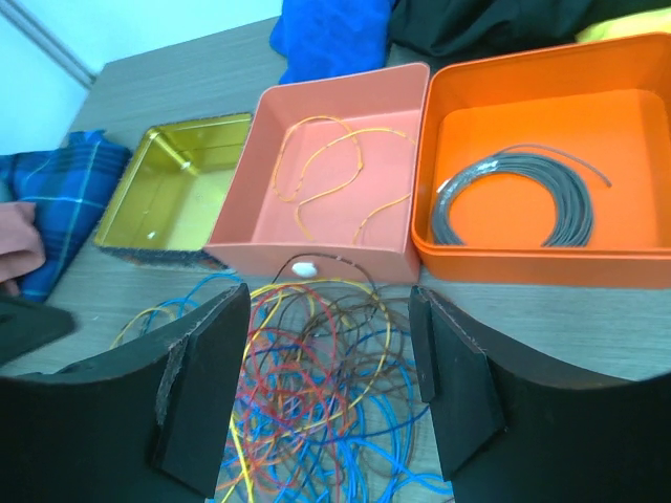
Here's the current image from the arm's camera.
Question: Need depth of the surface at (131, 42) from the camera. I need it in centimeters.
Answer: Depth: 71.8 cm.

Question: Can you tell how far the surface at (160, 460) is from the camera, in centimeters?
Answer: Somewhere near 7.8 cm.

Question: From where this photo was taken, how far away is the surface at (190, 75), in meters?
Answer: Approximately 0.634 m.

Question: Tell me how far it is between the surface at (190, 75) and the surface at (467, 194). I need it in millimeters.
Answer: The distance is about 491 mm.

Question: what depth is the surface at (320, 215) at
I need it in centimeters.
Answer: Depth: 41.4 cm.

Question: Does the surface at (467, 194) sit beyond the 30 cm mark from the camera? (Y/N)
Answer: Y

